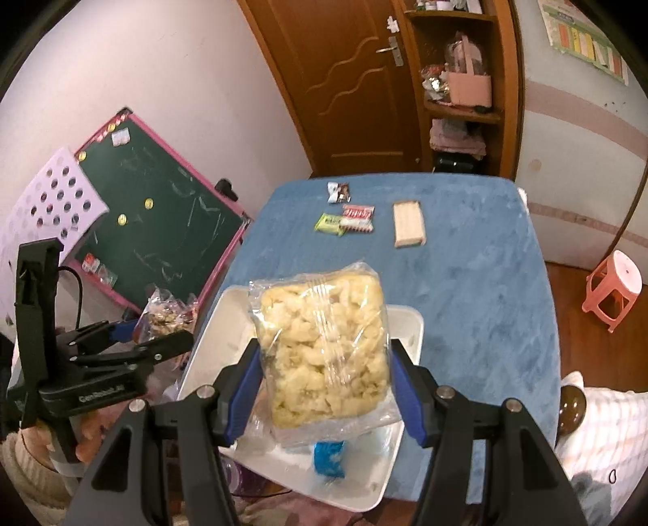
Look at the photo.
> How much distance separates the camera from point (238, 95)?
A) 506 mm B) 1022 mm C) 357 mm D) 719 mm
B
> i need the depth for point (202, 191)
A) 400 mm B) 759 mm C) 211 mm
B
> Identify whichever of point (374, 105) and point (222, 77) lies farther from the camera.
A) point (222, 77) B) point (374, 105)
B
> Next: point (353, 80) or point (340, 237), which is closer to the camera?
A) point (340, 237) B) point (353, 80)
A
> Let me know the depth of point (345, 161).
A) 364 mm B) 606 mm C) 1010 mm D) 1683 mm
D
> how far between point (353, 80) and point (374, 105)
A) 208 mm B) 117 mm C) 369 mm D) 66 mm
A
